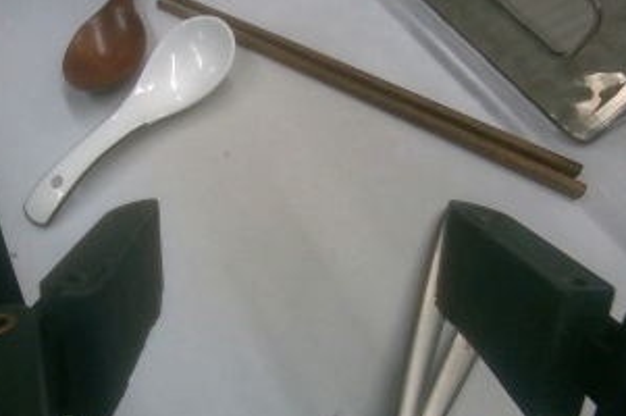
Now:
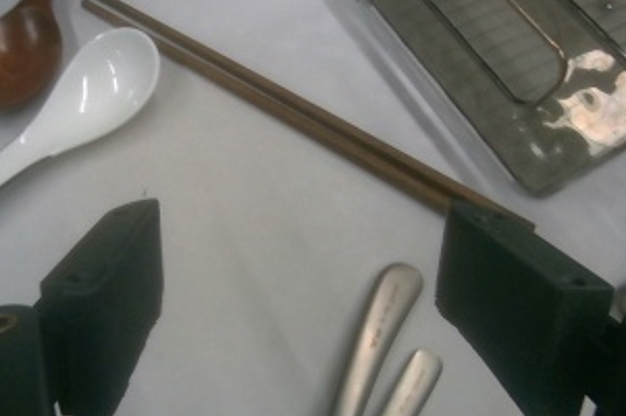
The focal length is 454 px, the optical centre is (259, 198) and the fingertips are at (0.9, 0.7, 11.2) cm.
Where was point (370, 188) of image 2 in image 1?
[427, 142]
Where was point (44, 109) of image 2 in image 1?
[136, 88]
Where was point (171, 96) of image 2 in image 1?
[242, 75]
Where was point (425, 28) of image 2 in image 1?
[463, 6]
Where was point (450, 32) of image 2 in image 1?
[490, 4]
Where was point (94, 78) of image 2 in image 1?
[180, 57]
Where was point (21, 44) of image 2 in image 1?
[112, 37]
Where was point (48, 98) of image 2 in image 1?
[139, 79]
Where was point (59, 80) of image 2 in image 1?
[146, 64]
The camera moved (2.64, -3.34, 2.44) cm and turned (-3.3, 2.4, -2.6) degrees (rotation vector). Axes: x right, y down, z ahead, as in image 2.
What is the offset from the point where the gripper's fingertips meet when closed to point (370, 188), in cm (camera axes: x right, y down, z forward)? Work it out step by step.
Match in image 1: (427, 142)
Lens distortion: small
Corrected for the turn = (427, 142) rotated by (3.3, -2.4, 2.6) degrees = (410, 123)
Disparity in y = 123 - 188 = -65 px
Pixels from centre = 123 - 198 = -75 px
Depth = (focal length * move down - pixels from centre * move ahead) / disparity = (454 * (-3.34) - (-75) * 2.44) / (-65) = (-1516.36 - (-183)) / (-65) = -1333.36 / (-65) = 20.5 cm
Right of the camera = (x - centre x) * depth / focal length = (370 - 259) * 20.5 / 454 = 5.0 cm
Down from the camera = (y - centre y) * depth / focal length = (188 - 198) * 20.5 / 454 = -0.5 cm
From the fingertips = (right, down, depth) - fingertips = (5.0, -0.5, 20.5) - (0.9, 0.7, 11.2) = (4.1, -1.2, 9.3) cm
Is that point where the fingertips would close? no
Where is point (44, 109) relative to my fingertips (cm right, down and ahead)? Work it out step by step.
Match in image 1: (136, 88)
Lens distortion: small
Corrected for the turn = (136, 88) rotated by (3.3, -2.4, 2.6) degrees = (119, 52)
Disparity in x = 119 - 44 = 75 px
Pixels from centre = 119 - 259 = -140 px
Depth = (focal length * move right - pixels from centre * move ahead) / disparity = (454 * 2.64 - (-140) * 2.44) / 75 = (1198.56 - (-341.6)) / 75 = 1540.16 / 75 = 20.5 cm
Right of the camera = (x - centre x) * depth / focal length = (44 - 259) * 20.5 / 454 = -9.7 cm
Down from the camera = (y - centre y) * depth / focal length = (109 - 198) * 20.5 / 454 = -4.0 cm
From the fingertips = (right, down, depth) - fingertips = (-9.7, -4.0, 20.5) - (0.9, 0.7, 11.2) = (-10.6, -4.7, 9.3) cm
Is that point where the fingertips would close? no
